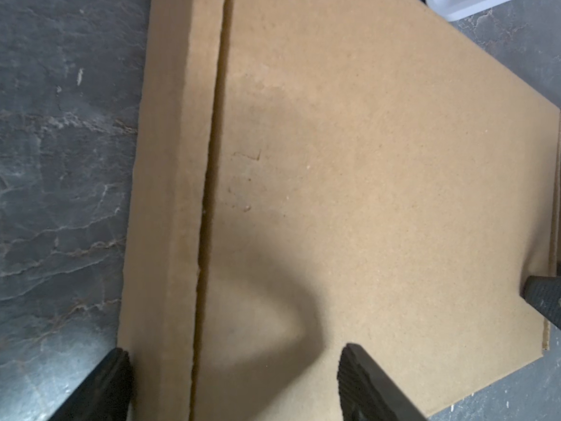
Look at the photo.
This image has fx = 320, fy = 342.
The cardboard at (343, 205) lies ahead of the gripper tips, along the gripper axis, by 0.030 metres.
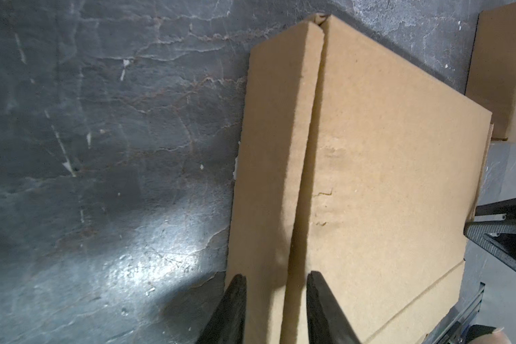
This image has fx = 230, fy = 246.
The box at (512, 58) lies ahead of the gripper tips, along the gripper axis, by 0.244 metres.
